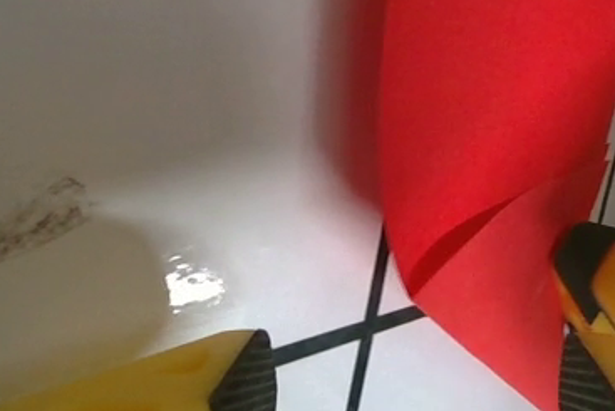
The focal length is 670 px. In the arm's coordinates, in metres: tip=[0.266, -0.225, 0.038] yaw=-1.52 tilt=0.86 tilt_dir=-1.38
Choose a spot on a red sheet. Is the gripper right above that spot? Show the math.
Red sheet: pixel (518, 34)
Where the gripper would land: (284, 281)
Error right in the picture ≈ 0.057 m
Error up in the picture ≈ 0.034 m
Picture right, in the arm's axes = (cos(yaw), sin(yaw)) = (cos(-1.52), sin(-1.52)) = (0.051, -0.999)
Picture up, in the arm's axes = (-sin(yaw), cos(yaw)) = (0.999, 0.051)
Move = error right × picture right + error up × picture up = 0.057 × (0.051, -0.999) + 0.034 × (0.999, 0.051) = (0.037, -0.055) m
Target = tip + move = (0.266, -0.225) + (0.037, -0.055) = (0.303, -0.280) m
Length of the move = √(0.037² + (-0.055)²) = 0.066 m
Lined up (within 0.02 m)? 0.066 ≥ 0.02, so no
